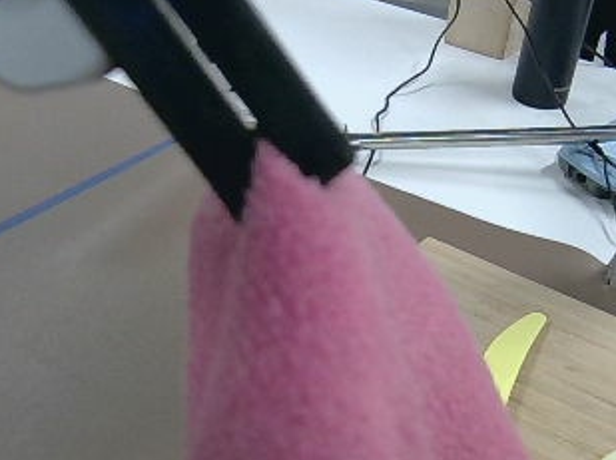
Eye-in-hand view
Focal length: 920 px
the spot at pixel (x=38, y=297) compared to the spot at pixel (x=298, y=307), nearer	the spot at pixel (x=298, y=307)
camera-to-spot at pixel (x=288, y=192) distance	11 cm
the spot at pixel (x=523, y=275) observed depth	64 cm
the spot at pixel (x=349, y=44) / the spot at pixel (x=479, y=134) distance	34 cm
the spot at pixel (x=349, y=44) observed depth	130 cm
Distance (the spot at pixel (x=282, y=226), the spot at pixel (x=523, y=275))	56 cm
the spot at pixel (x=282, y=226) observed depth	11 cm
